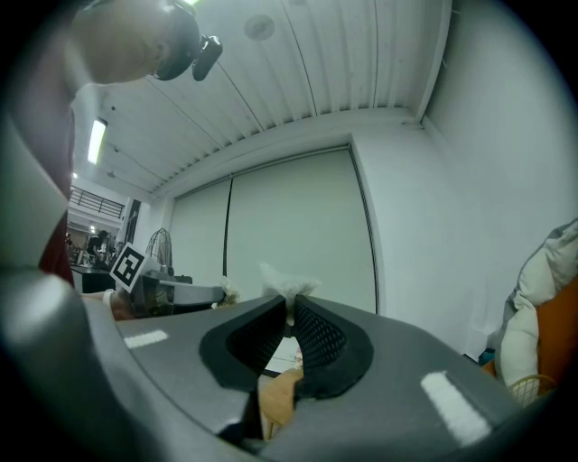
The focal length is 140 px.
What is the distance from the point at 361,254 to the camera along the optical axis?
1.193m

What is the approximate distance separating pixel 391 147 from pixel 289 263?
5.448ft

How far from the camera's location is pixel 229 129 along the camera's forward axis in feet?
5.016

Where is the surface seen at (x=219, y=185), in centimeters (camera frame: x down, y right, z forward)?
(-72.2, -120.9, 207.7)

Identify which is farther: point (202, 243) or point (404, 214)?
point (202, 243)

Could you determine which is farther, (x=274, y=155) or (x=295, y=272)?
(x=274, y=155)

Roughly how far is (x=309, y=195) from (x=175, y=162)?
2.486m

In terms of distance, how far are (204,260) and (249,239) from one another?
0.885 meters

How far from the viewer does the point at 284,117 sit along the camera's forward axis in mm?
1436

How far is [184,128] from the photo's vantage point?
1.331 metres

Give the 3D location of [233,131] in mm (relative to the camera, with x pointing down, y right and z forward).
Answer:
(-1349, -798, 1572)

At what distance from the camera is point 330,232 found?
4.384 feet

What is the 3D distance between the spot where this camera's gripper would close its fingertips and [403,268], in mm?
1215

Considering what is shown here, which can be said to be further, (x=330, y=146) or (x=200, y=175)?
(x=200, y=175)

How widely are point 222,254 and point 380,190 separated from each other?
6.489 ft

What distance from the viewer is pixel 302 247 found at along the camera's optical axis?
138.9 cm

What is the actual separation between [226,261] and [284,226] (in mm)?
912

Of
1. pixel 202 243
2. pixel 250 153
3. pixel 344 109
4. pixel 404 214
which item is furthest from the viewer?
pixel 202 243

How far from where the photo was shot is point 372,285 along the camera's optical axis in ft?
3.579

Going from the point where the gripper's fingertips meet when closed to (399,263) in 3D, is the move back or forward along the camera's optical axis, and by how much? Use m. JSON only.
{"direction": "forward", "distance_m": 0.793}

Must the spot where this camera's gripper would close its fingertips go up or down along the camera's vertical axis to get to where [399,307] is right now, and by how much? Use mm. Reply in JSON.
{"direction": "down", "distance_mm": 570}

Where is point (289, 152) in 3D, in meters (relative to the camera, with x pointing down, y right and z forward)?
(-1.007, -0.021, 1.655)

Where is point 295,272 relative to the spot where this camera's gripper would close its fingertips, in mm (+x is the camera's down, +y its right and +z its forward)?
(394, 56, 1244)

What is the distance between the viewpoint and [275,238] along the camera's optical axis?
4.950ft

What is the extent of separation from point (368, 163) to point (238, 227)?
167.1 centimetres

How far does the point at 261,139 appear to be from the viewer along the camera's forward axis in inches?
64.28

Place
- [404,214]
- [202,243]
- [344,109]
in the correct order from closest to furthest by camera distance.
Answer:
[404,214], [344,109], [202,243]
